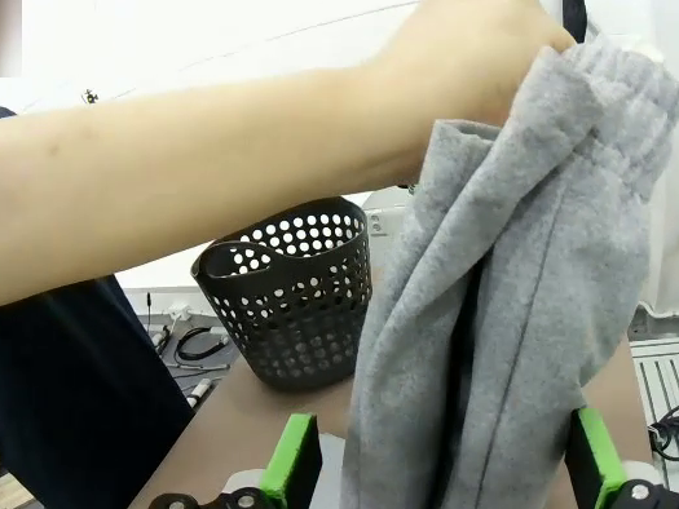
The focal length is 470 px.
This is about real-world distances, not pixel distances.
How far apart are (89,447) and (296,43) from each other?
5.149ft

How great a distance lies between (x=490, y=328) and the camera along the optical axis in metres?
0.114

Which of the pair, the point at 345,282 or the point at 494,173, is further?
the point at 345,282

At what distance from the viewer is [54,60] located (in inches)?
79.36

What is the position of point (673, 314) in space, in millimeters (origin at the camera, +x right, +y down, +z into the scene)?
(1396, 243, 1599)

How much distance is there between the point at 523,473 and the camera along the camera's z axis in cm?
11.7

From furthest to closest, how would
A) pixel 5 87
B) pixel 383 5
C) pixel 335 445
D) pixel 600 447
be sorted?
1. pixel 5 87
2. pixel 383 5
3. pixel 335 445
4. pixel 600 447

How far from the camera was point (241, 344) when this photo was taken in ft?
1.938

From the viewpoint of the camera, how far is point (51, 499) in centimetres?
44.5

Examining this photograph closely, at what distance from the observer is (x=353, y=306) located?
599mm

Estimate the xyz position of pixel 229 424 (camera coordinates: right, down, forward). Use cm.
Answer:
(-15.0, 22.7, 58.9)

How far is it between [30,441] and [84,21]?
85.75 inches

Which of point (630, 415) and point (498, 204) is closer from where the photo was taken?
point (498, 204)

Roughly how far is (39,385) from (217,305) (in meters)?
0.243

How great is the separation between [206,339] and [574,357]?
253.5 centimetres

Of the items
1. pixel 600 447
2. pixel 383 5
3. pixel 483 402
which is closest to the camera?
pixel 600 447

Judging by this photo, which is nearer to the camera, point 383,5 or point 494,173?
point 494,173

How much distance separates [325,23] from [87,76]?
50.81 inches

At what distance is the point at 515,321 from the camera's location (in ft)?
0.361

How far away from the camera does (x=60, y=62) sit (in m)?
2.016

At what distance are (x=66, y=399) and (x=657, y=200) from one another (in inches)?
72.00

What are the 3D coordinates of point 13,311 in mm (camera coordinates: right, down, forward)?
(-360, 60, 426)

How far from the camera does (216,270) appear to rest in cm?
64.1
